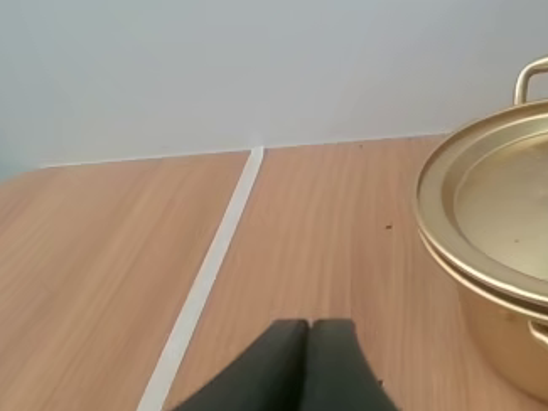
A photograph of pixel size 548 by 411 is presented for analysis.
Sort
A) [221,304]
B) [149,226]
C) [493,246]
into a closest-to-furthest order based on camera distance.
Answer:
[493,246]
[221,304]
[149,226]

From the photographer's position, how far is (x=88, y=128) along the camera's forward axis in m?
0.54

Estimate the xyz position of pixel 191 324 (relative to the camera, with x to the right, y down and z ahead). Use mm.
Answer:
(-42, 62, 358)

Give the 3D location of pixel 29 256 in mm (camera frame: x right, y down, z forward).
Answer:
(-154, 33, 454)

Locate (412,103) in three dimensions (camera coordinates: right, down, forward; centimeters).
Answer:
(10.2, -7.5, 47.3)

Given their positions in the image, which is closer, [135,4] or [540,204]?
[540,204]

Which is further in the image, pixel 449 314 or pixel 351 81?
pixel 351 81

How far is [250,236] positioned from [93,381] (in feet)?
0.41

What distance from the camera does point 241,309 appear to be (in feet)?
1.18

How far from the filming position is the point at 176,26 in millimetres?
477

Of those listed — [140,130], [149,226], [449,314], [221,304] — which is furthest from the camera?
[140,130]

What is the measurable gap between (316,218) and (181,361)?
13.0 cm

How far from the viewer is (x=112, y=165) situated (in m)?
0.55

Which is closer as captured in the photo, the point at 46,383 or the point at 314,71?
the point at 46,383

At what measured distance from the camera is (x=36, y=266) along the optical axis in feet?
1.45

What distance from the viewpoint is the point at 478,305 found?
0.821 ft

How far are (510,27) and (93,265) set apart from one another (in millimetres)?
312

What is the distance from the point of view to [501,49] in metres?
0.44

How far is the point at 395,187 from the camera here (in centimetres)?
43.0

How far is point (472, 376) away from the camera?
28.2 centimetres

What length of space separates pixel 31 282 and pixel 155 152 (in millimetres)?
155

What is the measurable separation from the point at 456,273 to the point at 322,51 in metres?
0.27

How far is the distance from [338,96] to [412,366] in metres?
0.24
